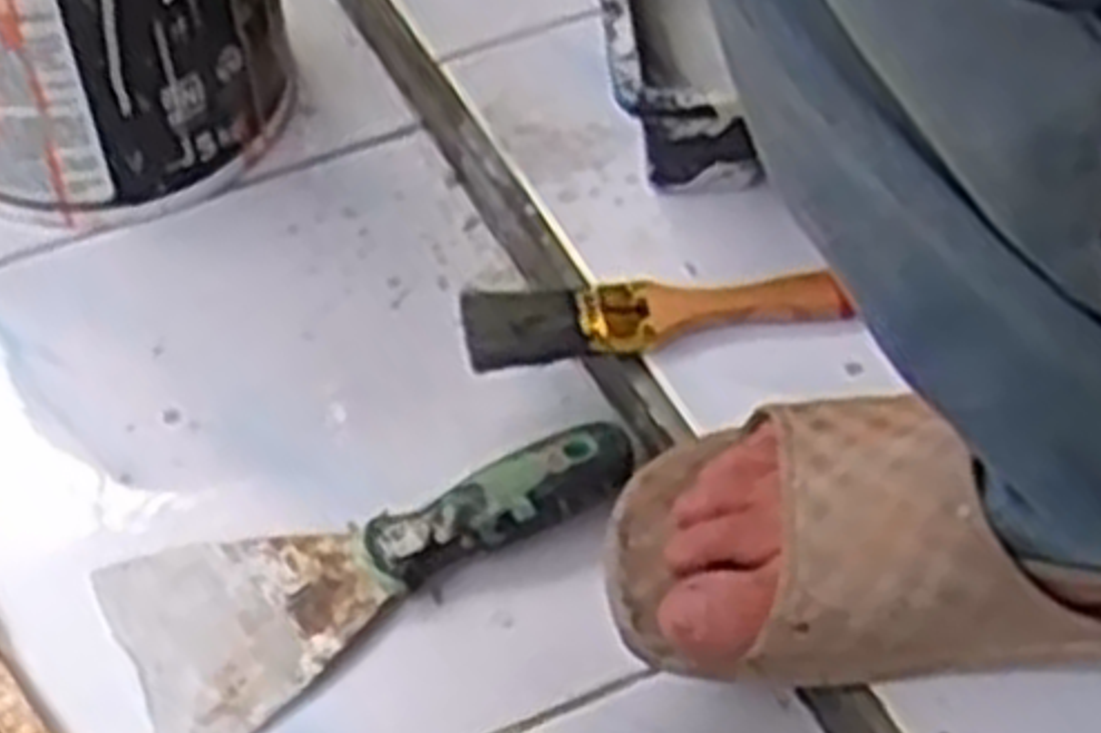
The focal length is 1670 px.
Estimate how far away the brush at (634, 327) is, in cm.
64.5
